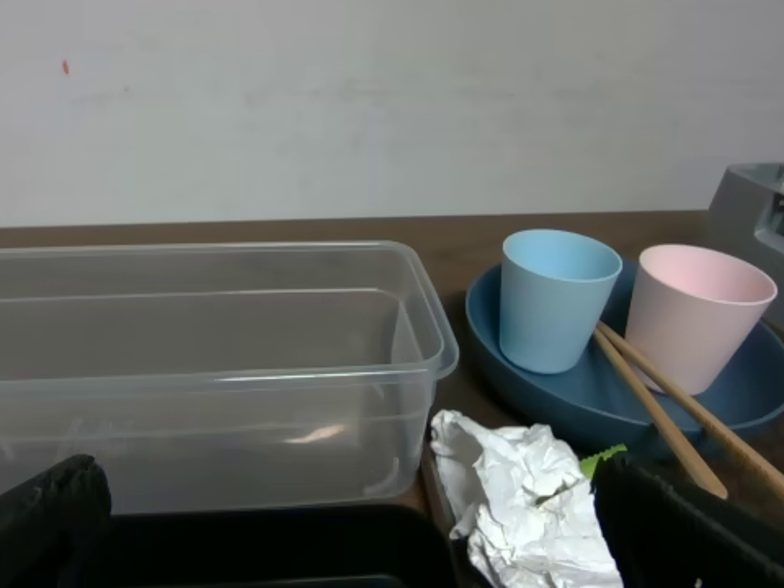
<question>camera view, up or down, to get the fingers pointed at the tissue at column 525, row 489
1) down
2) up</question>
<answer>1</answer>
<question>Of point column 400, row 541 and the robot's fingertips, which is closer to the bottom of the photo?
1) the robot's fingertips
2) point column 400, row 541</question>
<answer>2</answer>
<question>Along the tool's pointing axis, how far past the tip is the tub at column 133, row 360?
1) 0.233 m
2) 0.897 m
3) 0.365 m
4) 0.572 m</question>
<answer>1</answer>
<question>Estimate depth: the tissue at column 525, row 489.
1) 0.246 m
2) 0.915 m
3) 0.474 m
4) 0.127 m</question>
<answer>1</answer>
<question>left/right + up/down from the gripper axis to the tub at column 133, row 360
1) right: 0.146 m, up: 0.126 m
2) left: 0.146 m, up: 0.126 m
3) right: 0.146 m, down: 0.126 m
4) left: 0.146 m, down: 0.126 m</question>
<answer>4</answer>
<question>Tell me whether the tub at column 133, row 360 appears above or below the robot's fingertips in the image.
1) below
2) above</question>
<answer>2</answer>
